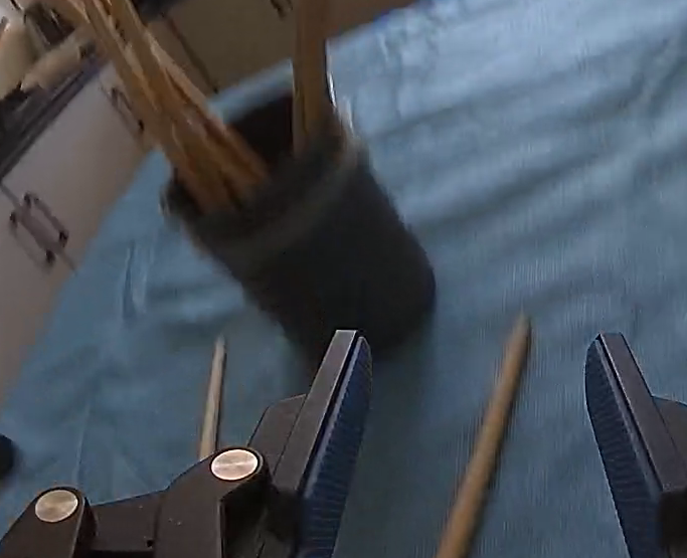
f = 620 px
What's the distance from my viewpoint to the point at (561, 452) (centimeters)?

The camera is 19.2cm from the point at (561, 452).

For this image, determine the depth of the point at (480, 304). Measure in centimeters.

Approximately 25.9cm.

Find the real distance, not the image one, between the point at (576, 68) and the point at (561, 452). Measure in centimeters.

~24.4cm

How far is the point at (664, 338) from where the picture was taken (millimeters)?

I'd estimate 196mm.

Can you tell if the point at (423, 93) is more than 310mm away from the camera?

yep

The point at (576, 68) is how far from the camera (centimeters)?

About 33.5cm from the camera.

